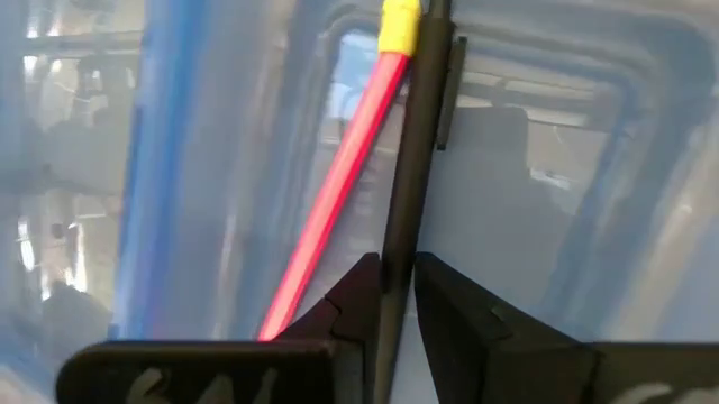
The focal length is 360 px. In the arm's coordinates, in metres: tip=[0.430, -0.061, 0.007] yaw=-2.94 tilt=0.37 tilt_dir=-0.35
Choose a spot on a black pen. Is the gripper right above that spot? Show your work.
Black pen: pixel (403, 168)
Spot straight below the gripper: (396, 265)
Error right in the picture: about 0.003 m
Error up in the picture: about 0.029 m
Picture right, in the arm's axes = (cos(yaw), sin(yaw)) = (cos(-2.94), sin(-2.94)) = (-0.980, -0.200)
Picture up, in the arm's axes = (-sin(yaw), cos(yaw)) = (0.200, -0.980)
Move = error right * picture right + error up * picture up = 0.003 * (-0.980, -0.200) + 0.029 * (0.200, -0.980) = (0.003, -0.029) m
New position = tip + move = (0.430, -0.061) + (0.003, -0.029) = (0.433, -0.090) m
Distance to move = sqrt(0.003^2 + (-0.029)^2) = 0.029 m
Lined up (within 0.02 m)? 0.029 >= 0.02, so no
